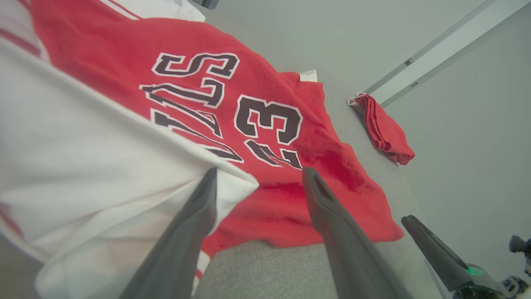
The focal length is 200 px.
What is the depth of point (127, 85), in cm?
11.2
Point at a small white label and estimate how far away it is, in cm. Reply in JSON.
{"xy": [308, 76], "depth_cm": 29.8}
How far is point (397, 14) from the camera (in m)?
0.74
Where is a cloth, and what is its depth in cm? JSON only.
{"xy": [386, 132], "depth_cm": 41.7}
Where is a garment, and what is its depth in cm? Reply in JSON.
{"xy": [172, 67], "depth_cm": 15.8}
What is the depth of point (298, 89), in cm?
28.3
